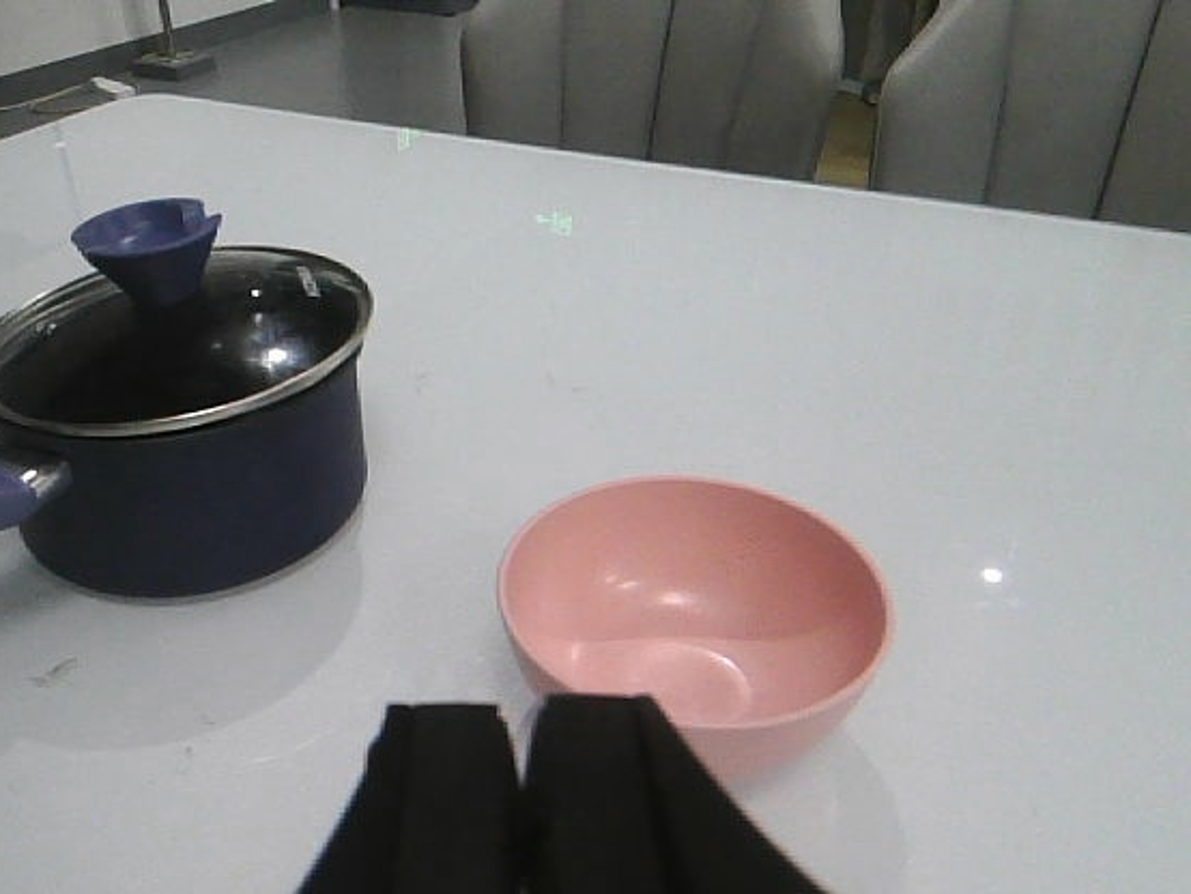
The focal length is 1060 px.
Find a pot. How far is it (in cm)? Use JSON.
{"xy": [112, 428], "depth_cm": 40.1}
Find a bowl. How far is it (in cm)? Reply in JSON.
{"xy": [706, 596], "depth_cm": 42.5}
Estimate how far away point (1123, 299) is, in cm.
68.6
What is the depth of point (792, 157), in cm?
119.8
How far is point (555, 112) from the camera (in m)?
1.356
